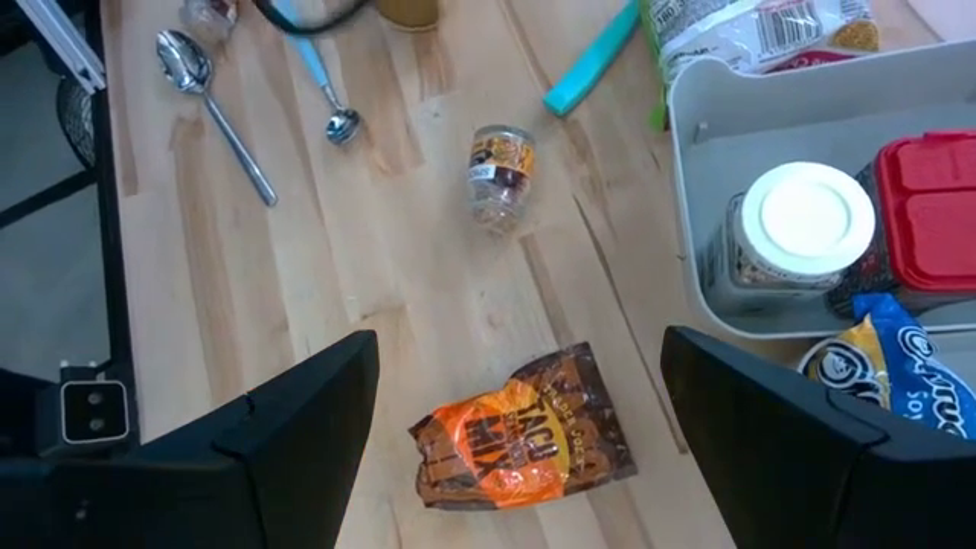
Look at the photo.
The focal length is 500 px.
> Left or right of the gripper: the white bin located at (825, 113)?
Right.
> Left or right of the gripper: the blue ramen packet?
Right.
> Left or right of the gripper: the red-lidded container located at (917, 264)?
Right.
> how far away is the red-lidded container from the camera in this shot
Report lengths in centimeters.
19.3 cm.
> How much further along its pointing direction must the tool tip go to reach the level of the jar located at (504, 150), in centimeters?
21.2 cm.
